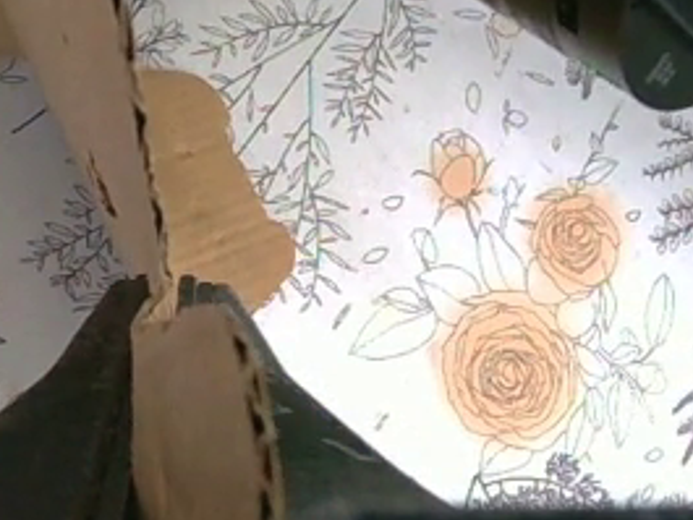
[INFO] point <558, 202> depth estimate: 12.7 in
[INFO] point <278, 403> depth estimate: 3.8 in
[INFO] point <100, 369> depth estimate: 4.1 in
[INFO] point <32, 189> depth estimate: 10.8 in
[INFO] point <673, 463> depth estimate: 12.7 in
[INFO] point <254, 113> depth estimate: 11.7 in
